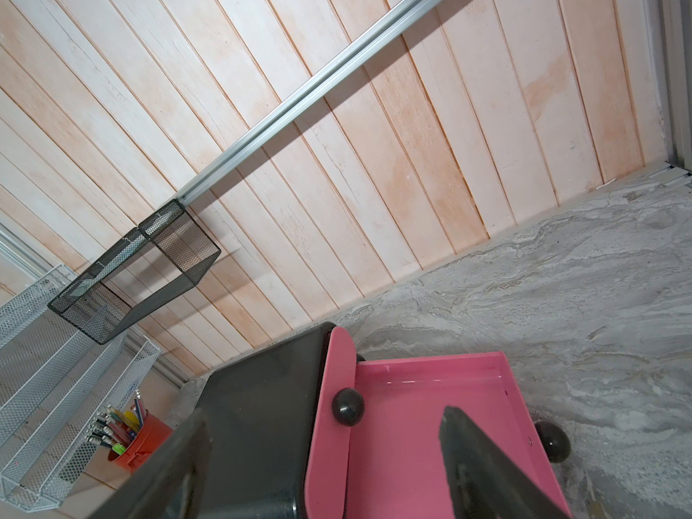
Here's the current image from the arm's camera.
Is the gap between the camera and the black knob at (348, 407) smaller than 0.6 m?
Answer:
yes
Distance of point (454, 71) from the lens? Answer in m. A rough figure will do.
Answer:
0.47
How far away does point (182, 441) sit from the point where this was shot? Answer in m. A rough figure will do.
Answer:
0.08
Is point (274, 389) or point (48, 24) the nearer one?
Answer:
point (274, 389)
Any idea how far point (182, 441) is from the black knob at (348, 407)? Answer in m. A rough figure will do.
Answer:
0.22
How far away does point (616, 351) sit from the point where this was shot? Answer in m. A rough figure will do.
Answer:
0.35
